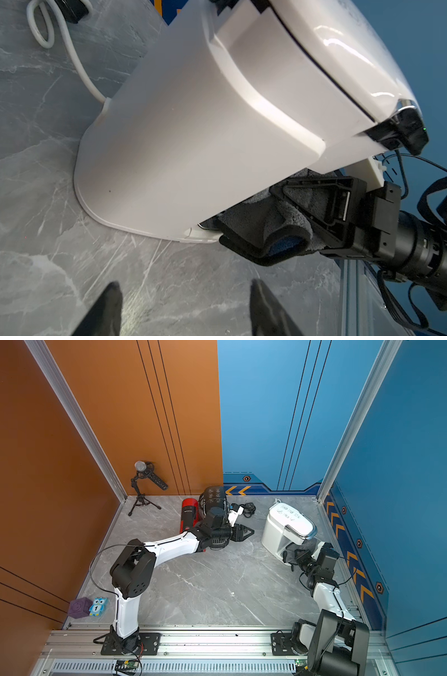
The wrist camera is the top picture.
Tell me how the hand must move, in its own frame, to be at the white coffee machine at [207, 127].
(a) right by 11 mm, down by 28 mm and forward by 80 mm (b) right by 11 mm, up by 28 mm and forward by 80 mm
(b)

